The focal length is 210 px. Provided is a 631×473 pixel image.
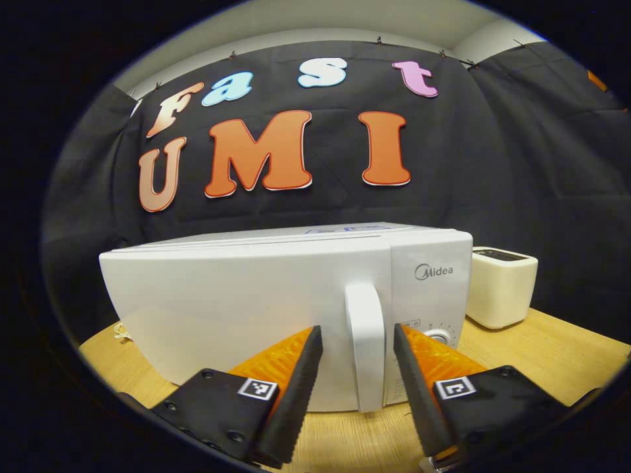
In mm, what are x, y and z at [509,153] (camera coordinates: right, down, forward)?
(787, -420, 533)

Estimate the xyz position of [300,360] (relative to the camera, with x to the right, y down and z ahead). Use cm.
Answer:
(-1.1, 7.2, 9.1)

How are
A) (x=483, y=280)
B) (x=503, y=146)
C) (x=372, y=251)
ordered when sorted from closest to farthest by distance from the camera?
(x=372, y=251)
(x=483, y=280)
(x=503, y=146)

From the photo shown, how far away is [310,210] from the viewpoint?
2.054 feet

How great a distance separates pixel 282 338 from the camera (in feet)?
0.440

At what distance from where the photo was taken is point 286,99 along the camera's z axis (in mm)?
596

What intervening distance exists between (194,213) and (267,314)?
26.65 inches

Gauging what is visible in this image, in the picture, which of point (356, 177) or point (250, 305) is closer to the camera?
point (250, 305)

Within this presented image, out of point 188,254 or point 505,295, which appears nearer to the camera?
point 188,254

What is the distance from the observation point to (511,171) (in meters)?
0.543

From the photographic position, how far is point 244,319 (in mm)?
135

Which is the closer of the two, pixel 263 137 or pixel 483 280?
pixel 483 280

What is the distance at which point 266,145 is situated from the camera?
1.990ft

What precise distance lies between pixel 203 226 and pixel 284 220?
0.991 feet

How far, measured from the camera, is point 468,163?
0.581 metres

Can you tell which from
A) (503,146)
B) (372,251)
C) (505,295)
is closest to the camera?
(372,251)

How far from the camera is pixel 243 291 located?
0.134 m

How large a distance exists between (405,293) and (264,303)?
9.7 cm

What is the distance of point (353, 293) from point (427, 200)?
2.033 ft

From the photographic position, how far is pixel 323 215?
0.625m

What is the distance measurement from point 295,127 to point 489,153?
0.742 meters

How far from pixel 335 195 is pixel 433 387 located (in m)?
0.602

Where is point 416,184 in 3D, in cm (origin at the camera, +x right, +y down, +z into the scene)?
(32.1, -19.8, 60.8)
